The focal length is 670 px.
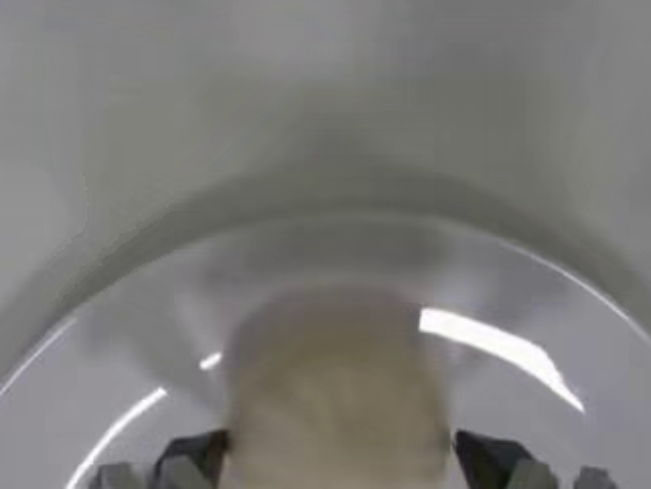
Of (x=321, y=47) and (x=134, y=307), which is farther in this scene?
(x=321, y=47)

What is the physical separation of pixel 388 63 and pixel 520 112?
0.056m

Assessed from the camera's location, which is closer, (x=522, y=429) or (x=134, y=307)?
(x=134, y=307)

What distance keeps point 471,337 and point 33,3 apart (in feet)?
0.659

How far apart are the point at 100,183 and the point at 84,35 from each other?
5.4 centimetres

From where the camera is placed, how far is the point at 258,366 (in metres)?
0.241

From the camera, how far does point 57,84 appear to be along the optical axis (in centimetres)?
24.2

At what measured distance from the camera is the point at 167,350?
0.229 metres

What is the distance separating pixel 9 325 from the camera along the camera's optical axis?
0.234 metres

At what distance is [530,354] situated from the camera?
25.0 cm

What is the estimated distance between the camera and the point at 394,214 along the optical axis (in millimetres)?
237

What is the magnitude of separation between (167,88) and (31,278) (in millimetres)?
85

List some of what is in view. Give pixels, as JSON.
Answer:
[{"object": "baozi", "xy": [335, 400]}]

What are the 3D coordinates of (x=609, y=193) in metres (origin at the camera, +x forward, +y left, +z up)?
(0.270, -0.114, 0.020)

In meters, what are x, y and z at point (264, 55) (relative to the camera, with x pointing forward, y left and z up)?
(0.253, 0.023, 0.070)

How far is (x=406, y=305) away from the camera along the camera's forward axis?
0.243 meters

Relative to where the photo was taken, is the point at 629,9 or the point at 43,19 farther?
the point at 629,9

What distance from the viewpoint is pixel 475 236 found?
239 millimetres
